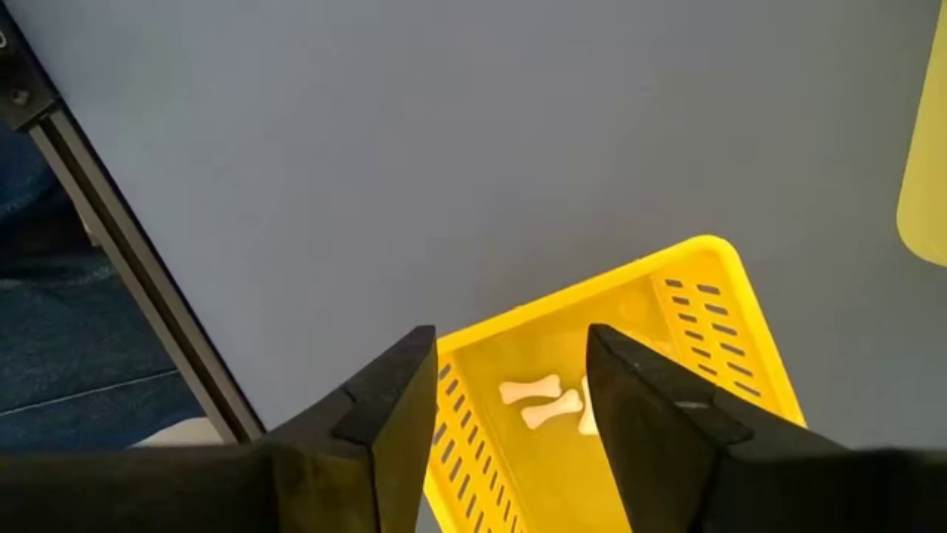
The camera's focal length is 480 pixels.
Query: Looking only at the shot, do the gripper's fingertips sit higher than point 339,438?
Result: yes
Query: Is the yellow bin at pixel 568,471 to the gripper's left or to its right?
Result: right
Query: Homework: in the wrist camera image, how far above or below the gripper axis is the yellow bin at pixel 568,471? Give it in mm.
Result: 100 down
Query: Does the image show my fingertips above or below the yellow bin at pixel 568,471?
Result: above
